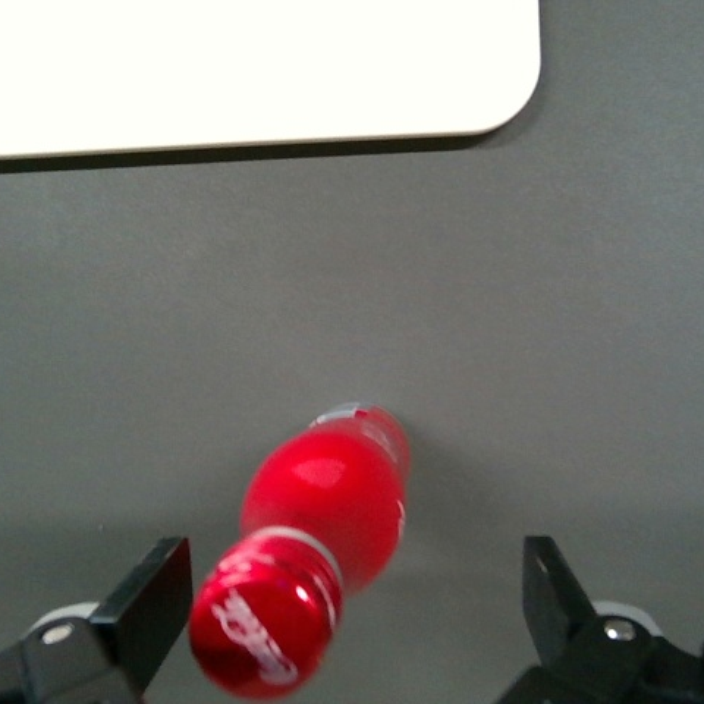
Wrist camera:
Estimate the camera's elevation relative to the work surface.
29.0 cm
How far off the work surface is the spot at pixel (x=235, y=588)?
18.3 cm
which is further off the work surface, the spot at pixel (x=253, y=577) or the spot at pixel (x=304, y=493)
The spot at pixel (x=253, y=577)
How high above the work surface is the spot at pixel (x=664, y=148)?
0.0 cm
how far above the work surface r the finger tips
13.6 cm
